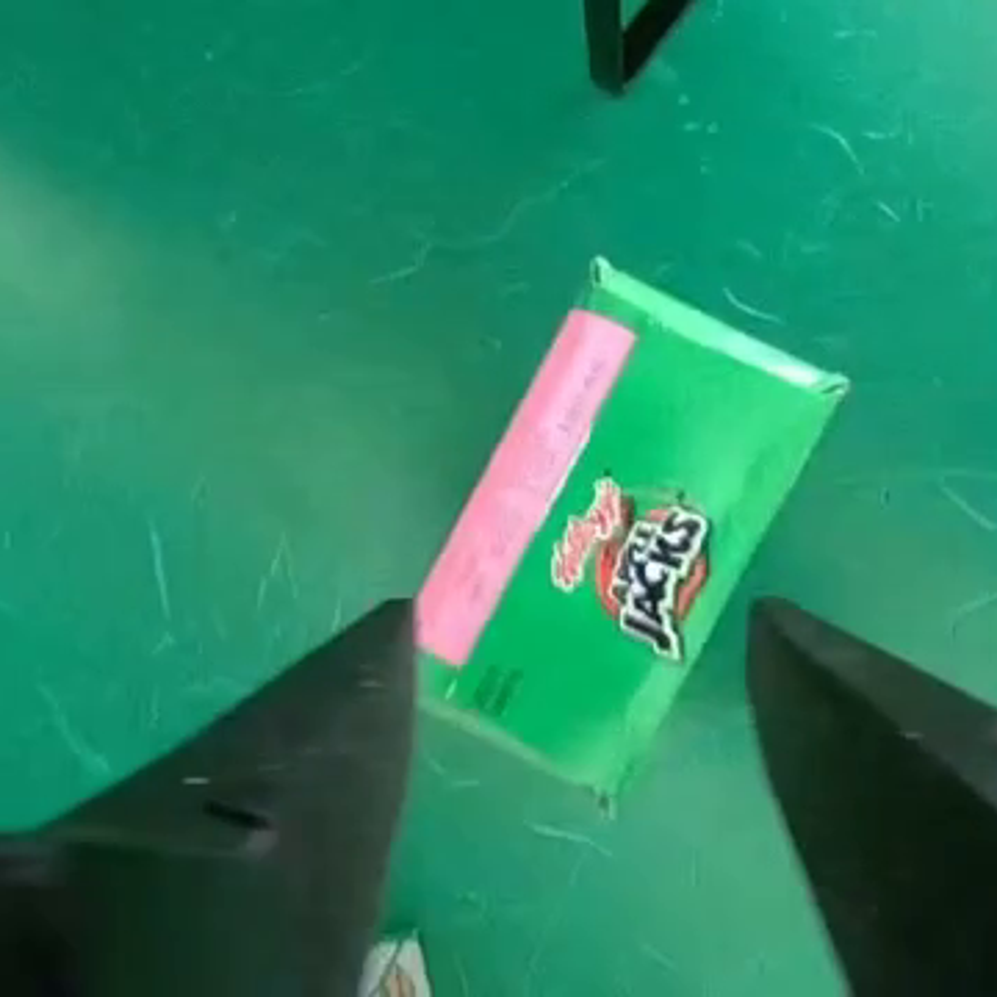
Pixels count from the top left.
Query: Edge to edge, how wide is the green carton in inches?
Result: 1.6 inches
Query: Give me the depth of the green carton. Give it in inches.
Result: 5.2 inches
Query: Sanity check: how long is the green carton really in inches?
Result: 2.7 inches
